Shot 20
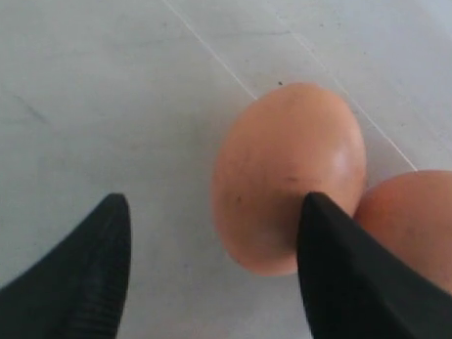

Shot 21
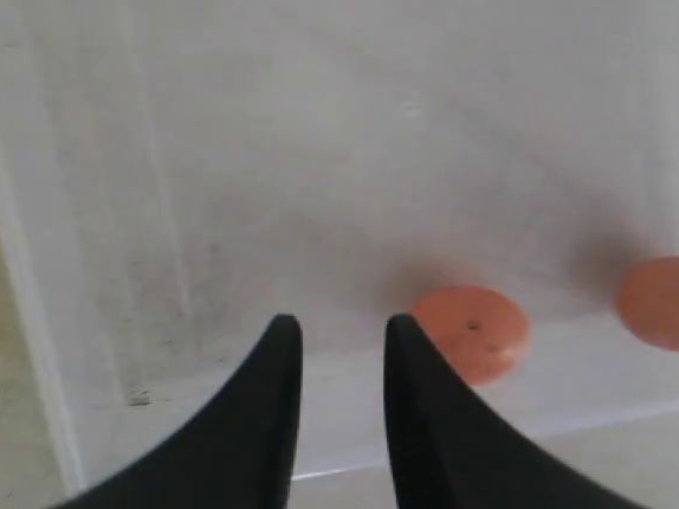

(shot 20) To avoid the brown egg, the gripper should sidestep left.
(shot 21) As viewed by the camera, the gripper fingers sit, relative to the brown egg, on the left.
